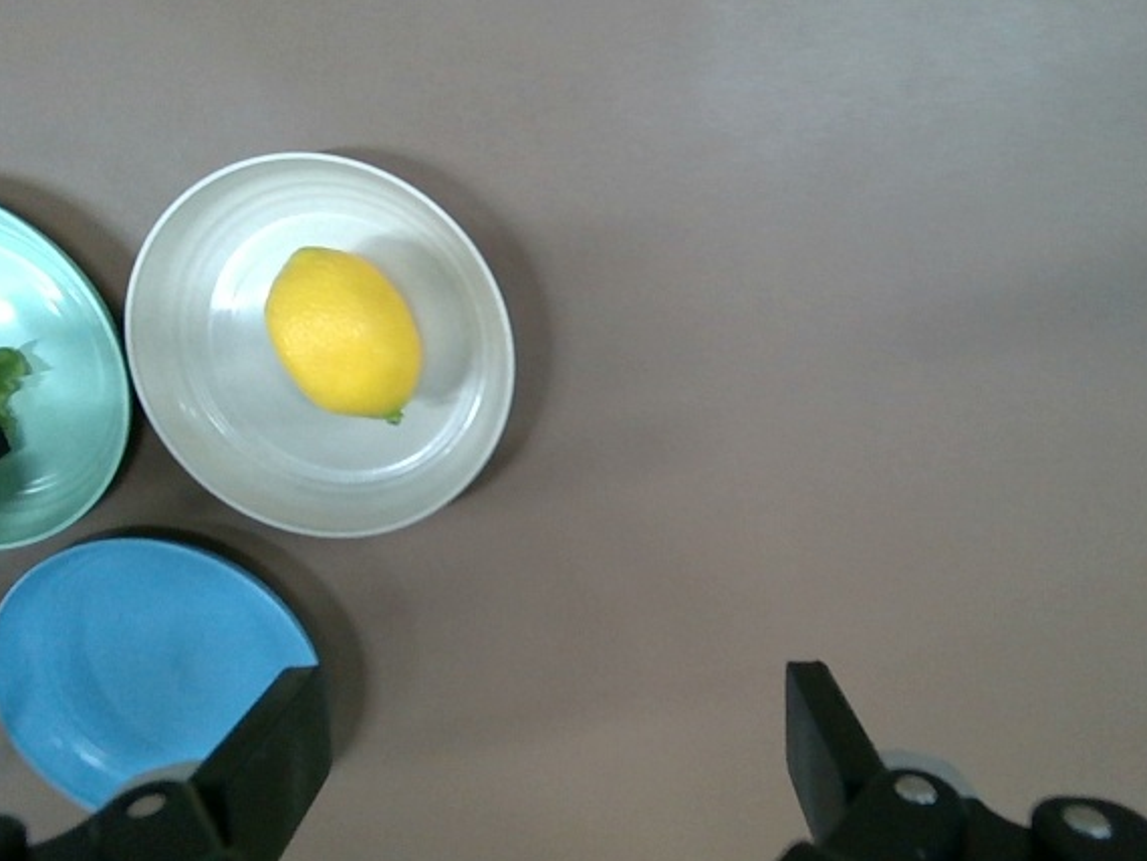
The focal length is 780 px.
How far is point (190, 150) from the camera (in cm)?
39.7
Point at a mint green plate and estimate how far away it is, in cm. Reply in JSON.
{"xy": [29, 297], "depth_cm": 41.1}
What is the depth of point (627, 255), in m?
0.398
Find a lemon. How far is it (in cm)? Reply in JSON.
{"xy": [343, 327], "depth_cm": 35.0}
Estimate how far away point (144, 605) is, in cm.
44.9
